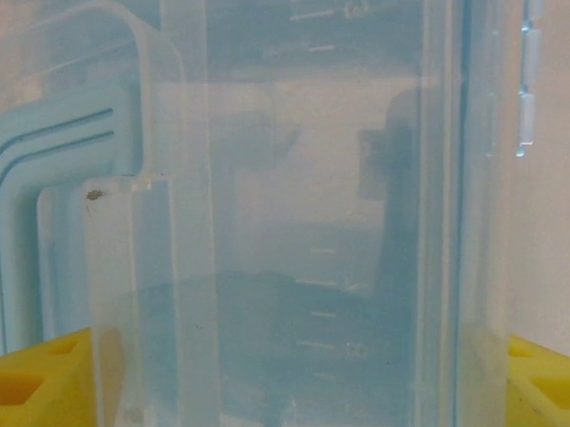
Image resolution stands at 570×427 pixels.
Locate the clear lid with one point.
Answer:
(308, 217)

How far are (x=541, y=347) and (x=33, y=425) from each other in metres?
0.092

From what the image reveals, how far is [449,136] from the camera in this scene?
0.166 meters

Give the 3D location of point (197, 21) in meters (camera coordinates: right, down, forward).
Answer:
(-0.045, -0.100, 0.211)

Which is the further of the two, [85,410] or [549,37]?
[549,37]

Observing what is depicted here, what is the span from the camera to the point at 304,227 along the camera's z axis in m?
0.197

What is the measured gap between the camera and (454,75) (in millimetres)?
163

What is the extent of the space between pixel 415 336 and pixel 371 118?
0.098 m

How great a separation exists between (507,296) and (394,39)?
11.6cm

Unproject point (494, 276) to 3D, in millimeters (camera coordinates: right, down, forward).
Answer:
(84, 25, 165)

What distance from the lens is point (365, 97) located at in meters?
0.180

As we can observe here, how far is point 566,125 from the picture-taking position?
0.154 meters

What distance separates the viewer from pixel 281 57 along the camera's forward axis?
0.632 ft

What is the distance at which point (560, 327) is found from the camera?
0.533 ft

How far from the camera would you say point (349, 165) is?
0.611ft

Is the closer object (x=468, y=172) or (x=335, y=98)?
(x=468, y=172)

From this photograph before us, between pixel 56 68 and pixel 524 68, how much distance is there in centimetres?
26.5
